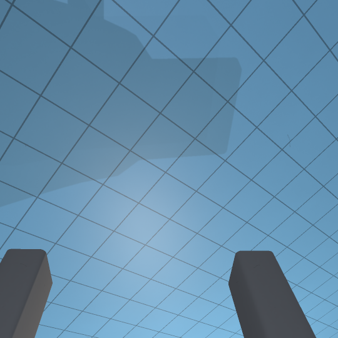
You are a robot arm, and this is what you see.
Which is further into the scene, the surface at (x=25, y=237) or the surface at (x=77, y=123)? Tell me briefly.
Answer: The surface at (x=25, y=237) is the more distant one.
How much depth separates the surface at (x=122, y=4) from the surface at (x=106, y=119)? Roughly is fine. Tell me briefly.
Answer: 29 millimeters farther.
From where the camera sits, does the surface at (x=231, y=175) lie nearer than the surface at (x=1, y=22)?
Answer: no
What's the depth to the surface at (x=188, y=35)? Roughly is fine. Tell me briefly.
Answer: The depth is 160 millimeters.
